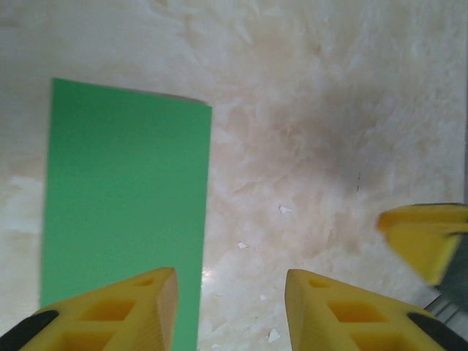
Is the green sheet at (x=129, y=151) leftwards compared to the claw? yes
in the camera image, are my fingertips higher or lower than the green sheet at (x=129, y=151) lower
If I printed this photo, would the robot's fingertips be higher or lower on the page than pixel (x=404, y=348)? higher
